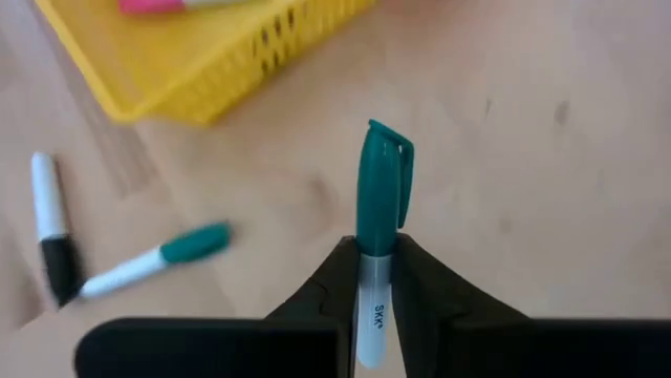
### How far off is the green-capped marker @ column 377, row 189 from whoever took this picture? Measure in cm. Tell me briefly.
The depth is 8.9 cm.

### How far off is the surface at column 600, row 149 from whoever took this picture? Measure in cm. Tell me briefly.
The depth is 17.2 cm.

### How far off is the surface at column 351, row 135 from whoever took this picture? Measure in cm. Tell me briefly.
The depth is 18.5 cm.

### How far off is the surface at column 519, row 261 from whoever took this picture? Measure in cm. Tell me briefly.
The depth is 17.1 cm.

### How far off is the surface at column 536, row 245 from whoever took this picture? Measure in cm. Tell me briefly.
The depth is 17.1 cm.

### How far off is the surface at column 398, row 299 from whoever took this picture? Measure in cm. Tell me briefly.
The depth is 8.9 cm.

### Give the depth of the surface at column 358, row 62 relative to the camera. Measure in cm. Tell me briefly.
Its depth is about 18.8 cm.

